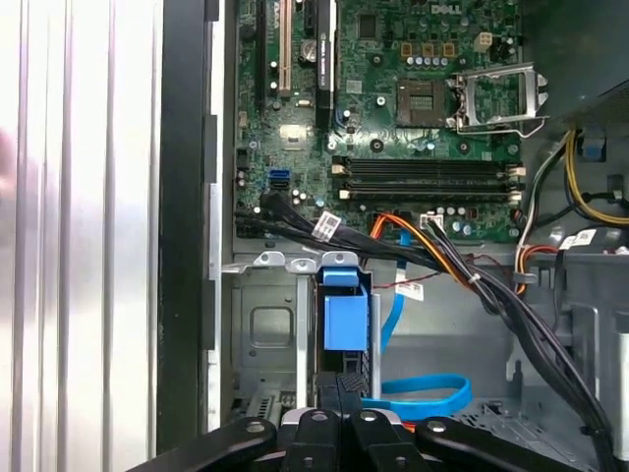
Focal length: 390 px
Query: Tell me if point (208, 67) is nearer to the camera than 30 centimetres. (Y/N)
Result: Y.
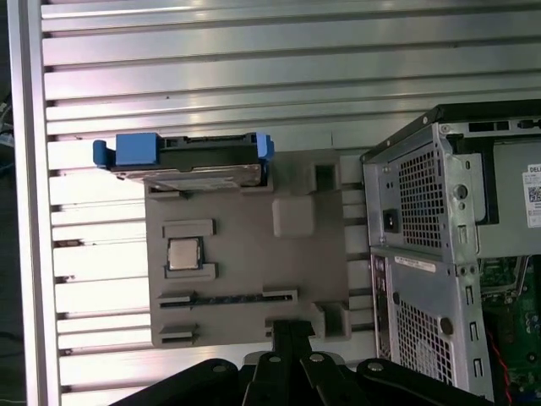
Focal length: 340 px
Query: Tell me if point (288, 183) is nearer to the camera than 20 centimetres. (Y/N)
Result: N.
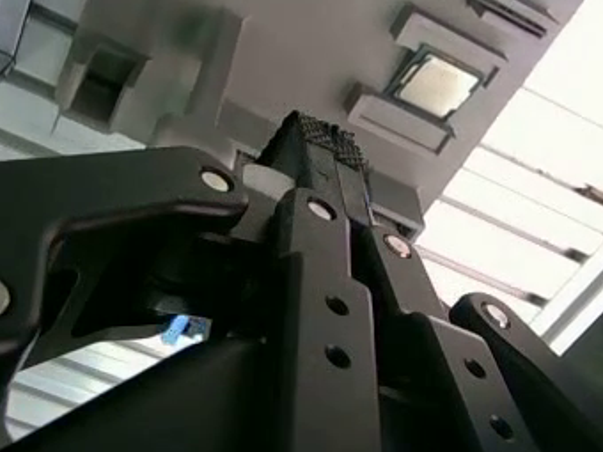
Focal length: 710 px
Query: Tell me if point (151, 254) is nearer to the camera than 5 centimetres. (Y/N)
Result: N.
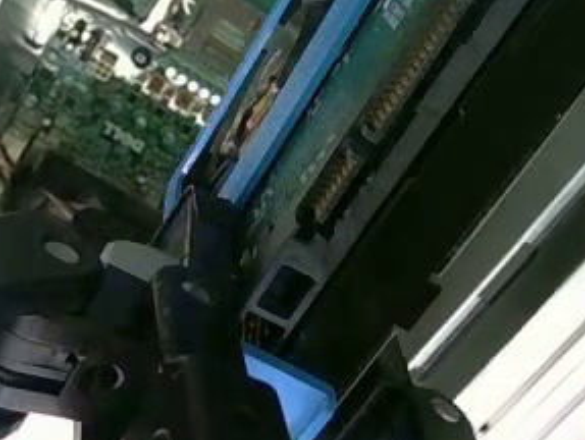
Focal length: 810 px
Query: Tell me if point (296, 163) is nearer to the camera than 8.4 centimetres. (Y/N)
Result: N.
